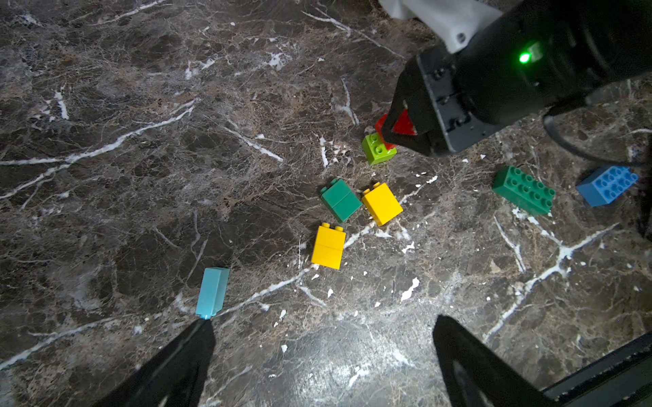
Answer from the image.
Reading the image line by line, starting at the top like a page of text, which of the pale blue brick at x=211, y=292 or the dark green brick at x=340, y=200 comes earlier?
the dark green brick
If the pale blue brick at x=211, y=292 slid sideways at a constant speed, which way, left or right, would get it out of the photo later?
right
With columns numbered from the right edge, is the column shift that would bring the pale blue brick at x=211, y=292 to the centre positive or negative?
negative
